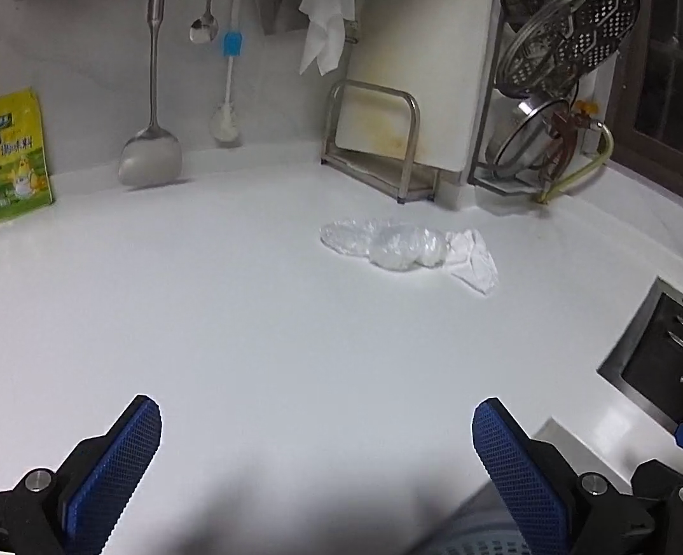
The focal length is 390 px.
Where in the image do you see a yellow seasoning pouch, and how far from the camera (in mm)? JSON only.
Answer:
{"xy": [9, 160], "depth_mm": 373}

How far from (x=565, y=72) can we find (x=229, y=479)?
2.442 feet

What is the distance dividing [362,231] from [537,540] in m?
0.392

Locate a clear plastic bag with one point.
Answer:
(381, 243)

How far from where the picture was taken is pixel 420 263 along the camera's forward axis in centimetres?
41.8

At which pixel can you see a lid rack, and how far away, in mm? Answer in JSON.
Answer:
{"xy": [488, 119], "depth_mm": 550}

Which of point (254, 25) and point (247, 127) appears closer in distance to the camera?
point (254, 25)

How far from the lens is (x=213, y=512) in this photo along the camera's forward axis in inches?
6.46

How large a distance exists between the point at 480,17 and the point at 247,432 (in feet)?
1.862

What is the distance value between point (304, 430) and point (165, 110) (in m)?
0.516

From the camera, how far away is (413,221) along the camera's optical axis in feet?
1.755

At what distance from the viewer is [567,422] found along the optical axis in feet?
0.813

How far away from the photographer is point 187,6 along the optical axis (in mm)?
438

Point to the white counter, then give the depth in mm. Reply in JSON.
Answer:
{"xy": [222, 323], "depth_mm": 293}

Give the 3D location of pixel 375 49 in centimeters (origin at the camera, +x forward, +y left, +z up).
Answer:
(58.0, -6.3, 38.7)

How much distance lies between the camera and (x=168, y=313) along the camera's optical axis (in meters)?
0.293

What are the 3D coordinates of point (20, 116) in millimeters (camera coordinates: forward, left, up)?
(368, 438, 231)

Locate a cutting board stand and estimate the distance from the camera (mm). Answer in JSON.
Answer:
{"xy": [381, 138], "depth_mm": 597}

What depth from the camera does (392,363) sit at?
0.284 m

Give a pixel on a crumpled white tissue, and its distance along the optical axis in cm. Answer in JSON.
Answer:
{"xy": [474, 260], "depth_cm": 41.7}

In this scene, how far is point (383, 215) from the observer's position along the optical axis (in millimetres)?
535

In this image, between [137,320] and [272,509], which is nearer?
[272,509]
